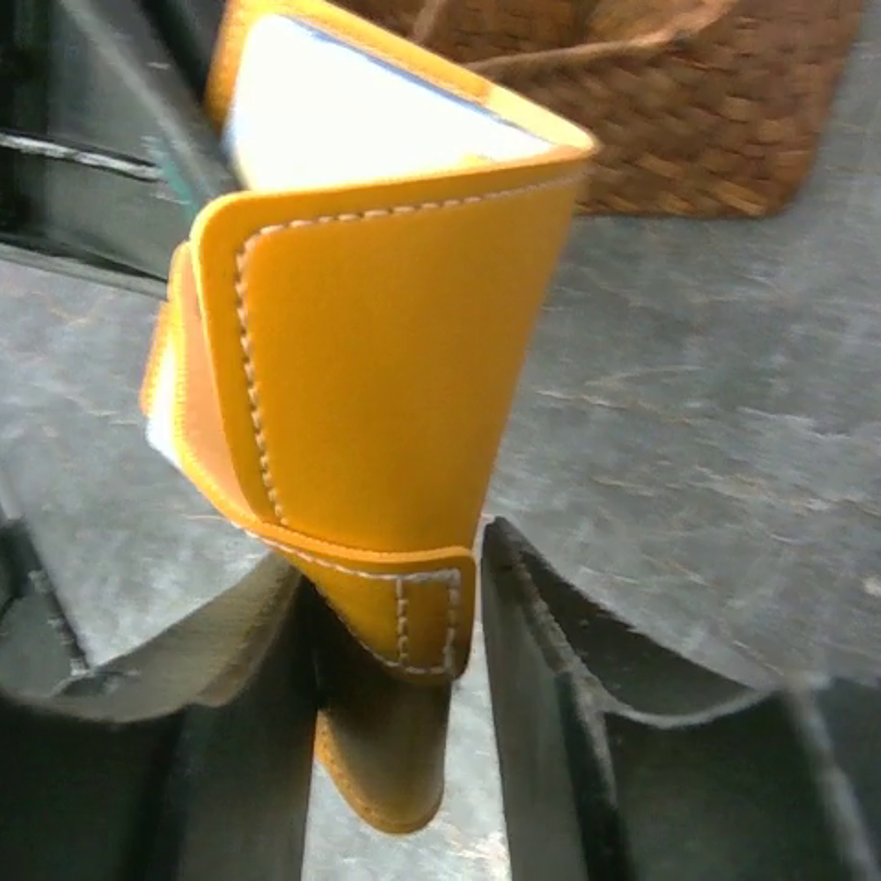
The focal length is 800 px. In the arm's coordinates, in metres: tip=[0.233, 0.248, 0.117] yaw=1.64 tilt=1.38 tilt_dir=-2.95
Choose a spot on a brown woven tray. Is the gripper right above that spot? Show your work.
Brown woven tray: pixel (694, 81)
Spot straight below the gripper: (611, 638)
Gap right in the image ≈ 0.063 m
Gap up in the image ≈ 0.128 m
Image right, in the arm's axes = (cos(yaw), sin(yaw)) = (cos(1.64), sin(1.64)) = (-0.069, 0.998)
Image up, in the arm's axes = (-sin(yaw), cos(yaw)) = (-0.998, -0.069)
Move = gap right · image right + gap up · image up = 0.063 · (-0.069, 0.998) + 0.128 · (-0.998, -0.069) = (-0.132, 0.054) m
Goal = tip + move = (0.233, 0.248) + (-0.132, 0.054) = (0.101, 0.302) m
Length of the move = √((-0.132)² + 0.054²) = 0.143 m
Lined up (within 0.02 m)? 0.143 ≥ 0.02, so no
